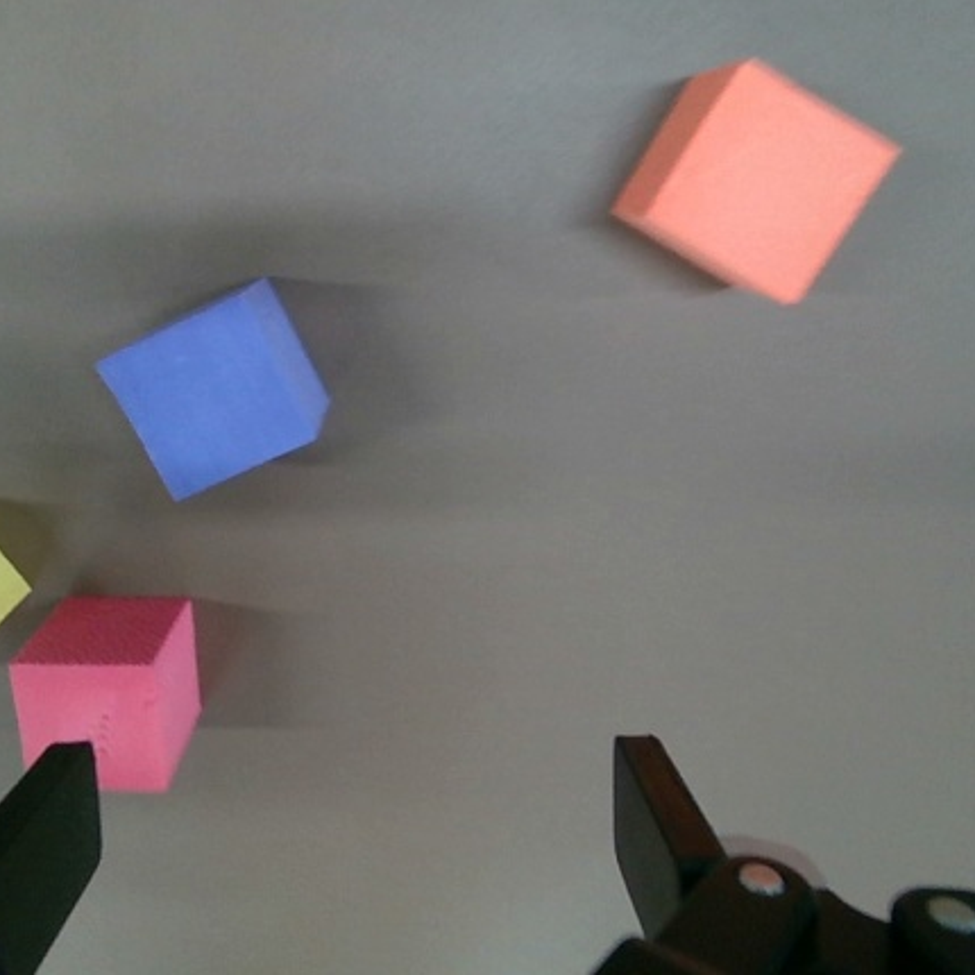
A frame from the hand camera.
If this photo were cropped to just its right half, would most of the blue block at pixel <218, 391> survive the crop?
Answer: No.
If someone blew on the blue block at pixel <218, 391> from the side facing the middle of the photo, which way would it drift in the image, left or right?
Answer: Left.
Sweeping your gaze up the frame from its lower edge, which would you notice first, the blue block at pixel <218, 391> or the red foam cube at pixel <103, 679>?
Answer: The red foam cube.
